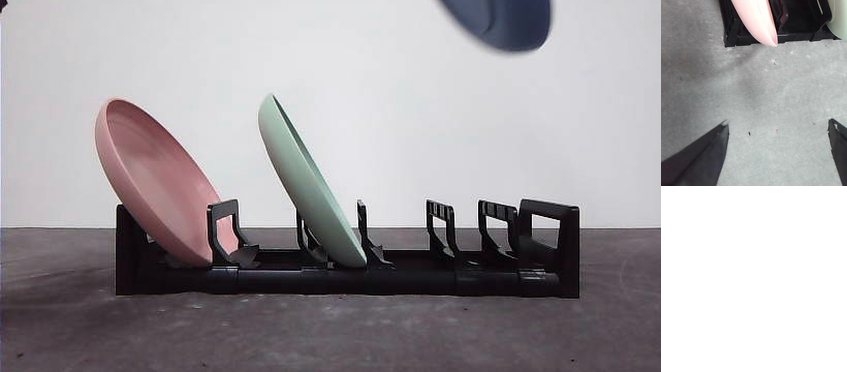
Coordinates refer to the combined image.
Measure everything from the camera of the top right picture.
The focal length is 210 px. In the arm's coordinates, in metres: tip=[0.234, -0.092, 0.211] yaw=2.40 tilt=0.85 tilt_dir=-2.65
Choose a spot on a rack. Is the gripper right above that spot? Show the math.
Rack: pixel (794, 12)
Spot straight below the gripper: (732, 152)
Error right in the image ≈ 0.089 m
Error up in the image ≈ 0.247 m
Image right, in the arm's axes = (cos(yaw), sin(yaw)) = (cos(2.40), sin(2.40)) = (-0.737, 0.675)
Image up, in the arm's axes = (-sin(yaw), cos(yaw)) = (-0.675, -0.737)
Move = error right × image right + error up × image up = 0.089 × (-0.737, 0.675) + 0.247 × (-0.675, -0.737) = (-0.232, -0.122) m
New position = tip + move = (0.234, -0.092) + (-0.232, -0.122) = (0.002, -0.214) m
Length of the move = √((-0.232)² + (-0.122)²) = 0.262 m
Lined up (within 0.02 m)? 0.262 ≥ 0.02, so no
